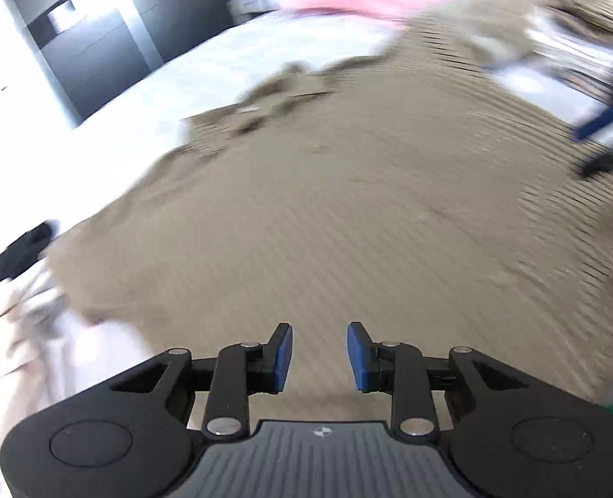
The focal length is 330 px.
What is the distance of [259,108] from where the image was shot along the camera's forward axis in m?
0.593

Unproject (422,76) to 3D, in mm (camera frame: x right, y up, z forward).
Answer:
(211, 321, 518)

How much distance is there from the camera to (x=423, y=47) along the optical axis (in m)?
0.600

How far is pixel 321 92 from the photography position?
0.567 meters

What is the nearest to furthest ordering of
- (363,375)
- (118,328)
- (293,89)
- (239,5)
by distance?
1. (363,375)
2. (118,328)
3. (293,89)
4. (239,5)

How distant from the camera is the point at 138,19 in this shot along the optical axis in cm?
158.6

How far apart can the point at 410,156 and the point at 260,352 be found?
354 mm

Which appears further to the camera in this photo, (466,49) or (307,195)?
(466,49)

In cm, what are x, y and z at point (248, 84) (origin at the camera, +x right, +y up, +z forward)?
(-14.2, 39.3, 70.3)

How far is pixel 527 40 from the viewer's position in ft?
1.596

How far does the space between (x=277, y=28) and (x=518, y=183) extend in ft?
3.607

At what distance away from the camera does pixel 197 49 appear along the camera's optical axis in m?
1.230

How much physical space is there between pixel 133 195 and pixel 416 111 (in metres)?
0.505

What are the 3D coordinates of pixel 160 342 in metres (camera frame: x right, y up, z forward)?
(-0.158, -0.100, 0.317)

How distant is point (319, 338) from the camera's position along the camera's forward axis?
0.280 m

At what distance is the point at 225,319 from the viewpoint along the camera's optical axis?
317 mm

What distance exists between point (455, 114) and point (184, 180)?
0.440 m

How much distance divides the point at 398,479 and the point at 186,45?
99.25 inches

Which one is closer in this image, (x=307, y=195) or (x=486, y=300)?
(x=486, y=300)

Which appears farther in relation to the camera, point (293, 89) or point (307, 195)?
point (293, 89)

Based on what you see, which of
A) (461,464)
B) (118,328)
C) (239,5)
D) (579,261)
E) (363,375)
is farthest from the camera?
(239,5)

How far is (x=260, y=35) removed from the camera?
103.2cm

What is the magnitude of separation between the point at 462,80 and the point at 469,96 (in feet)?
0.219
